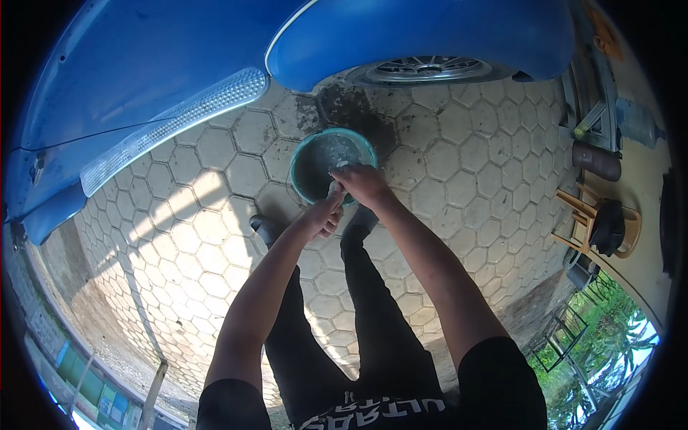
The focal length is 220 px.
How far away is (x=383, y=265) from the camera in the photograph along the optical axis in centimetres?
118.4

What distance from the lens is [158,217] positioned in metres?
0.92

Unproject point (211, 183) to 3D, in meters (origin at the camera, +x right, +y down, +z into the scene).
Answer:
(-0.613, -0.188, 0.895)

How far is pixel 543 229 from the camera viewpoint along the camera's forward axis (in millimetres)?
1213

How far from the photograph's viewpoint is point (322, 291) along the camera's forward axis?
1.23 meters

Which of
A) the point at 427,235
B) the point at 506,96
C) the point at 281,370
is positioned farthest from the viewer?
the point at 506,96

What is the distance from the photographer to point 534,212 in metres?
1.14

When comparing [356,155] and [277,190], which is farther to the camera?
[277,190]

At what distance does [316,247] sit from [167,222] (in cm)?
86.4

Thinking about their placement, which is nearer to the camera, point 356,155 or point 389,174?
point 356,155

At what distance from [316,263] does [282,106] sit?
78.6cm

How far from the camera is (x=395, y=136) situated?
90.5cm

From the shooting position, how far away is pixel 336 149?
816 mm

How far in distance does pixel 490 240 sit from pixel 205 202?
1.68 m

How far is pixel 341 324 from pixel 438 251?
1.19 meters

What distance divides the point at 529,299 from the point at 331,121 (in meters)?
2.57

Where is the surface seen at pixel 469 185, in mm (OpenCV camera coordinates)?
(688, -204, 1030)

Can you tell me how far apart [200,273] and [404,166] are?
4.170 feet

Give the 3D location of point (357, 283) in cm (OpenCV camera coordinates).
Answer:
(5.4, 20.5, 74.1)

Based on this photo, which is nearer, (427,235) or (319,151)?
(427,235)

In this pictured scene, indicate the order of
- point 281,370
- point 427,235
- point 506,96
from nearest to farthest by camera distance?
point 427,235 → point 281,370 → point 506,96

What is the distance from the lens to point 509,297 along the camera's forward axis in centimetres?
148.5

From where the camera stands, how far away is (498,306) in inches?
59.70
